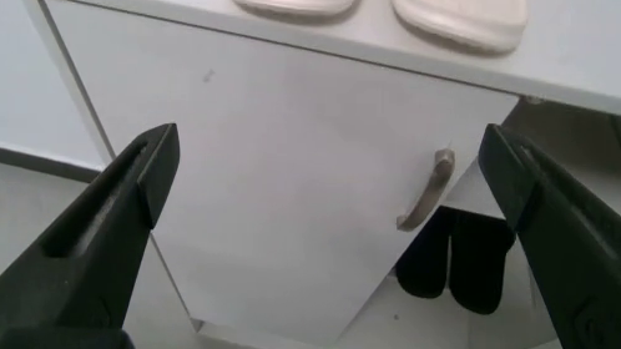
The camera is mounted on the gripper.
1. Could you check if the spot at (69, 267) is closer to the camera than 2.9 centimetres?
No.
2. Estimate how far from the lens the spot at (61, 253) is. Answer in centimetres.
7.6 centimetres.
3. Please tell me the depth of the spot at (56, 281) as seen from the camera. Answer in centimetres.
6.7 centimetres.
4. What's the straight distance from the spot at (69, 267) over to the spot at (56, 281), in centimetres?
0.3 centimetres.
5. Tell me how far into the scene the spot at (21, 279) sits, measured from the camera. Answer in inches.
2.7 inches.
